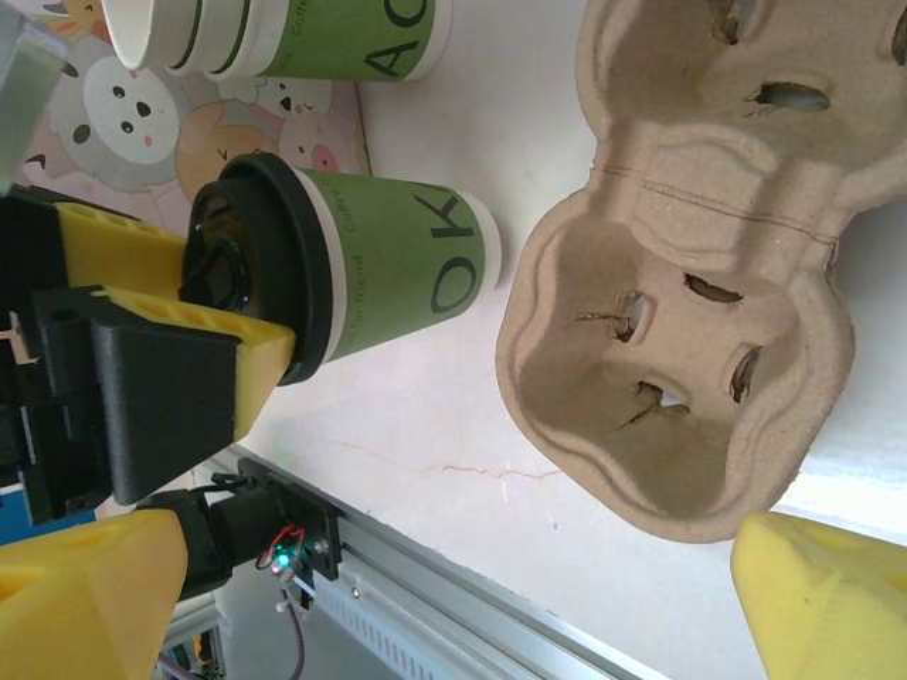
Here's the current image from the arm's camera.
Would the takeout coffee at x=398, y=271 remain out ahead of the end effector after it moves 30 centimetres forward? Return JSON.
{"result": false}
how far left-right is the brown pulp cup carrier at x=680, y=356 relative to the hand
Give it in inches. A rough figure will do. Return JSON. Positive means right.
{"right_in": 3}
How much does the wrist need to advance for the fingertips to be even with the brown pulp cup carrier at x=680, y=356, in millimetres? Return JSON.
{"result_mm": 116}
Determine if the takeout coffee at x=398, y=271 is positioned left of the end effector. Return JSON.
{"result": true}
